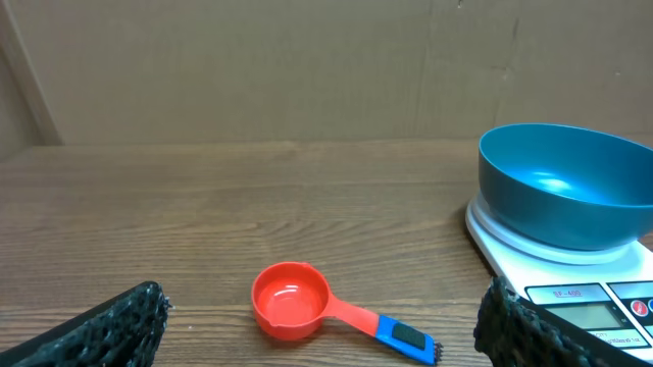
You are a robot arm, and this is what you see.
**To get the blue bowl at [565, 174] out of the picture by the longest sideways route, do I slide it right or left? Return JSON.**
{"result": "left"}

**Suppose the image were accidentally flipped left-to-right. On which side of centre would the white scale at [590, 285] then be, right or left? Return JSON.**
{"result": "left"}

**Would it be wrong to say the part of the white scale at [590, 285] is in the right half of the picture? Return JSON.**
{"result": "no"}

